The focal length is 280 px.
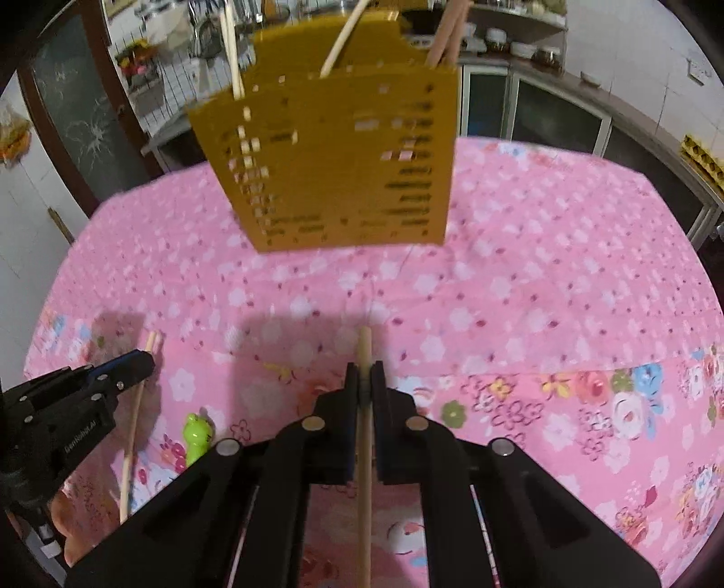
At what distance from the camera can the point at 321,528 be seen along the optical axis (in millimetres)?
108

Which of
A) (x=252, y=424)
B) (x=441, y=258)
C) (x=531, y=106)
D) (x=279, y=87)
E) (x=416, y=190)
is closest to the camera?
(x=279, y=87)

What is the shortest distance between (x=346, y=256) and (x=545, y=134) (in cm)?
130.1

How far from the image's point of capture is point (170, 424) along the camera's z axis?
145 mm

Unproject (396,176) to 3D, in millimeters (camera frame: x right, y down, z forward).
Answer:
(20, -73, 157)

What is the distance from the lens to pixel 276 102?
0.377 ft

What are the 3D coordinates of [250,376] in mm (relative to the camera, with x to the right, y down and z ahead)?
(-70, 49, 160)

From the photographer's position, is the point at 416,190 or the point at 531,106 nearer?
the point at 416,190

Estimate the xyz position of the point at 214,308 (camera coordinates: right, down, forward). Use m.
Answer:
(-0.113, 0.008, 0.192)

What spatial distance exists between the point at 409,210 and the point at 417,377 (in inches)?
4.22

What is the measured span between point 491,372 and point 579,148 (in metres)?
1.211

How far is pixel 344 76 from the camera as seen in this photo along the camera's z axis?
0.342 ft

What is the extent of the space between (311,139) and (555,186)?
25.7 centimetres

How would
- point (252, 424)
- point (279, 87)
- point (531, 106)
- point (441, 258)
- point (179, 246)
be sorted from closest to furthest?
point (279, 87)
point (252, 424)
point (441, 258)
point (179, 246)
point (531, 106)

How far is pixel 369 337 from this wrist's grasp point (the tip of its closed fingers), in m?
0.019

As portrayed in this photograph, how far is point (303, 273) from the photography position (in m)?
0.200

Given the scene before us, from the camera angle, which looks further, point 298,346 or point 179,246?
point 179,246

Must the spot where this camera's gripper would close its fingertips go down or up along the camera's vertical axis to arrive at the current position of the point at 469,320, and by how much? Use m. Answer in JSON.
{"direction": "up", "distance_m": 0.022}

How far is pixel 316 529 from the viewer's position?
0.108 metres

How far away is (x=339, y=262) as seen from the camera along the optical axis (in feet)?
0.662

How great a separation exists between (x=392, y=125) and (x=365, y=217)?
70 mm

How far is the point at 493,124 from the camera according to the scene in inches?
42.07

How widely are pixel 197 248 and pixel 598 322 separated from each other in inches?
13.64

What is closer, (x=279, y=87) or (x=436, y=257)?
(x=279, y=87)

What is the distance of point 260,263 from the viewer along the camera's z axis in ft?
0.694

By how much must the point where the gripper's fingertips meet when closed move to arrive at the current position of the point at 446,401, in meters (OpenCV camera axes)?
(0.045, 0.020, 0.011)

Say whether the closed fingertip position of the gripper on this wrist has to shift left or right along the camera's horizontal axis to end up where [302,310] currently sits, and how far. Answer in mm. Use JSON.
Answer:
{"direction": "left", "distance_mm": 41}
